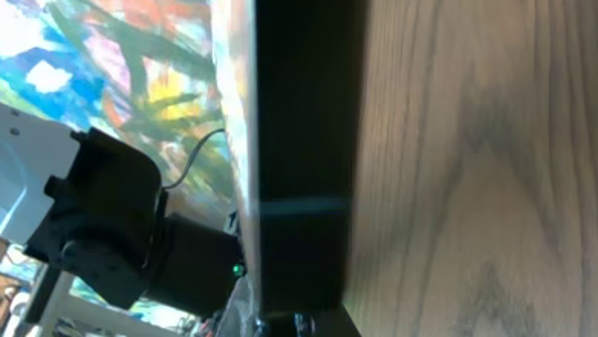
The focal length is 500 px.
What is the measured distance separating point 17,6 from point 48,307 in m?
0.787

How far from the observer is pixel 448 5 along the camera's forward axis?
0.331 meters

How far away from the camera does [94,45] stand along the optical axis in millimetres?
1076

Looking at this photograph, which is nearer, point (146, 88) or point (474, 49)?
point (474, 49)

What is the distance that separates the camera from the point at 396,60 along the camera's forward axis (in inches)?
14.19

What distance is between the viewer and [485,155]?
25.0 cm

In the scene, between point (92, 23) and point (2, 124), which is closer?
point (2, 124)

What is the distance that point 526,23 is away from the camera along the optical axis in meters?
0.262

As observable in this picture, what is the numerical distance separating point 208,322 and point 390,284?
5.85 inches

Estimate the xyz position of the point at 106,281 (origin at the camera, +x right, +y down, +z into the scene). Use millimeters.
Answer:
(-122, 71, 312)

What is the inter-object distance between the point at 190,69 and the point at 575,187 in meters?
0.984

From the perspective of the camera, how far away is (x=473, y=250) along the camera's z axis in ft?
0.766

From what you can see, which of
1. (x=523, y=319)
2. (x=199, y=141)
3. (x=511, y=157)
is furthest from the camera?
(x=199, y=141)

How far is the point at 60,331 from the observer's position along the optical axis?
1.373 meters

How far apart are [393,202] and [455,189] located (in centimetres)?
4.5

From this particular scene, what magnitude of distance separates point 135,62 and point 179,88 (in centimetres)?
11.8

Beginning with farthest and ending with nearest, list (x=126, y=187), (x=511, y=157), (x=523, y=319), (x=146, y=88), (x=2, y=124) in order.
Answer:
(x=146, y=88), (x=126, y=187), (x=2, y=124), (x=511, y=157), (x=523, y=319)

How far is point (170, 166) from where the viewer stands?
1.463 metres

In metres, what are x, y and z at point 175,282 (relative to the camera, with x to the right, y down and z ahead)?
(-0.083, 0.076, 0.334)

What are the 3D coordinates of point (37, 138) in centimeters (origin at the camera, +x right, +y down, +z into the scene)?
(-16.1, -1.8, 29.4)

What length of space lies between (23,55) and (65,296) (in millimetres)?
653

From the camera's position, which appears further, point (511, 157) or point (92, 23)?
point (92, 23)

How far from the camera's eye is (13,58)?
3.829 ft
